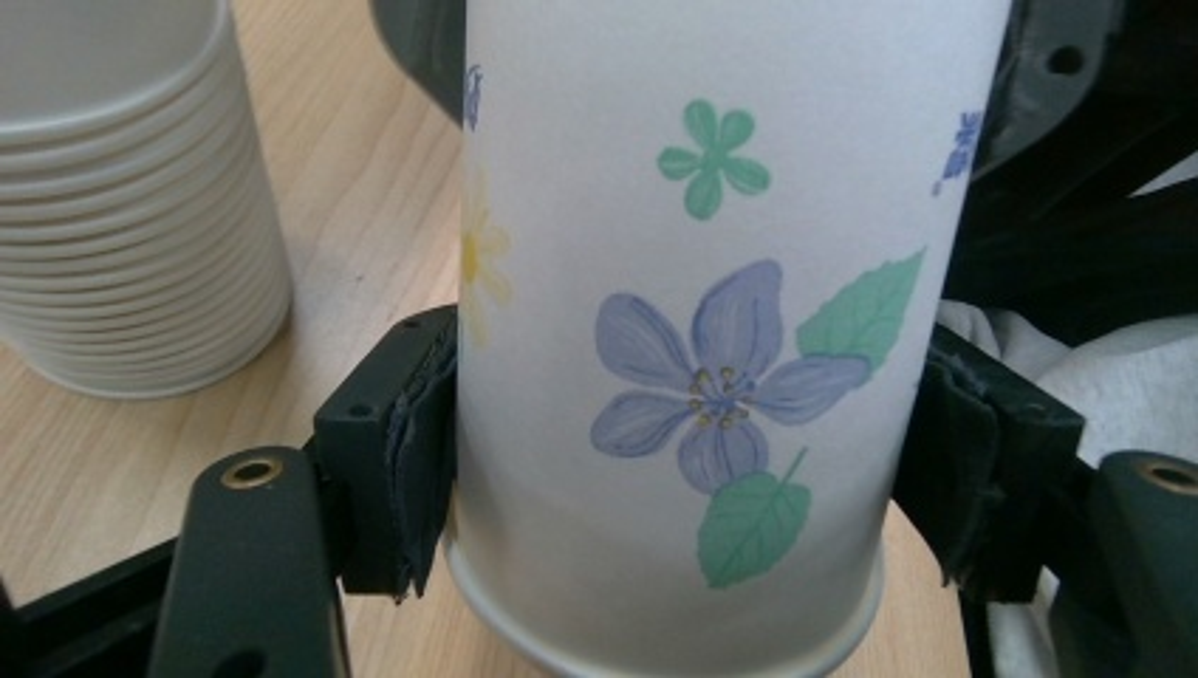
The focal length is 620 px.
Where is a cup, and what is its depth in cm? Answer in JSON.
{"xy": [721, 145], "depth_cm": 5.5}
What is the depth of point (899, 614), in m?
0.20
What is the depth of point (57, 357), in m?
0.15
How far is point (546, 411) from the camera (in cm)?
6.9
